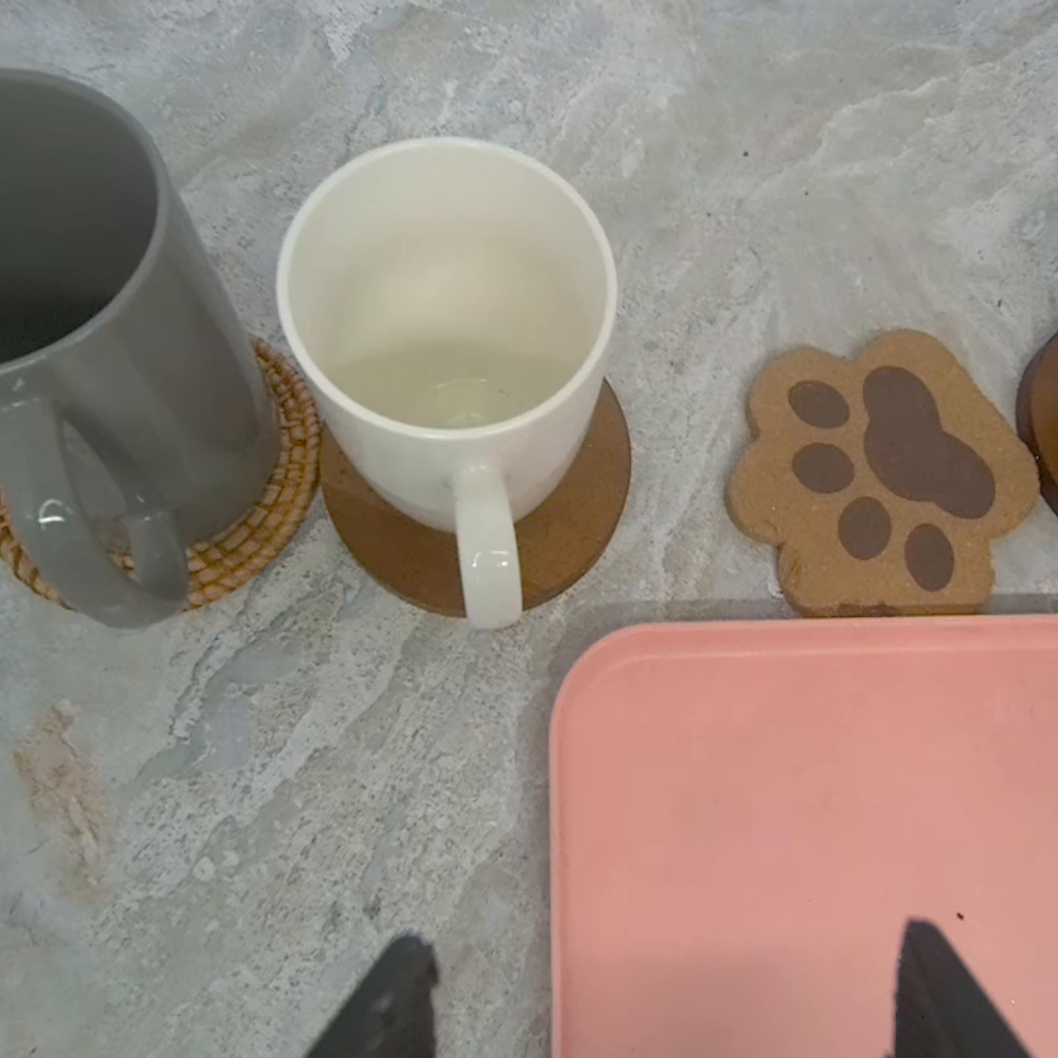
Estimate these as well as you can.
Input: Would the brown paw-shaped coaster at pixel (x=886, y=466) make it through a 20 cm-wide passage?
Output: yes
Input: Kindly provide the distance between the brown paw-shaped coaster at pixel (x=886, y=466) and the woven rattan coaster at pixel (x=227, y=561). [cm] Roughly is fine. Tell me briefly.
Output: About 23 cm, straight-line.
Input: distance camera the woven rattan coaster at pixel (x=227, y=561)
[cm] Roughly is fine. Tell me briefly.
Output: It's roughly 28 cm from the lens.
Input: Along the viewing direction, how far away is the cream-white mug at pixel (x=446, y=288) (cm)? Roughly is fine. Tell me briefly.
Output: It's roughly 26 cm from the lens.
